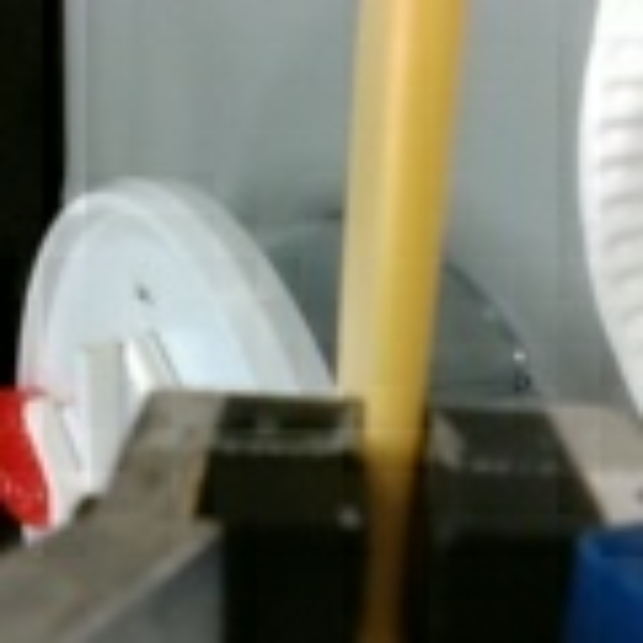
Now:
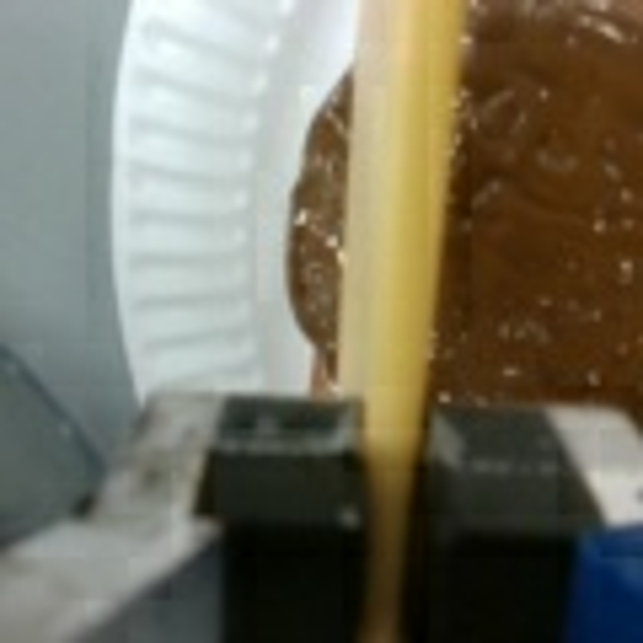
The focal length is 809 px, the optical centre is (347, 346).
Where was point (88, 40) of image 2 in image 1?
out of view
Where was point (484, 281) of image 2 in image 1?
out of view
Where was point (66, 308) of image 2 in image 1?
[494, 202]
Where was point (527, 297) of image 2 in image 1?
out of view
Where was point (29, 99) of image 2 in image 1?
[482, 21]
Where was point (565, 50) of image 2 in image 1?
out of view
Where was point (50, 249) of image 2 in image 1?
[484, 151]
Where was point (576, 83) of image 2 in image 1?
out of view
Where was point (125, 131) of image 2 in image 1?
[607, 7]
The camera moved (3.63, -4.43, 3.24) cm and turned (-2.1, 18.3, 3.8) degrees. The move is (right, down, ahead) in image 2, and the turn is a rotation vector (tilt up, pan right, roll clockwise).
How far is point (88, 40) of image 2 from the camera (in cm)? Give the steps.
Match in image 1: out of view, so can't triangulate
Depth ≈ 19.6 cm
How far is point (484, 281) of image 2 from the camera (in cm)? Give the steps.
Match in image 1: out of view, so can't triangulate
Depth ≈ 12.2 cm
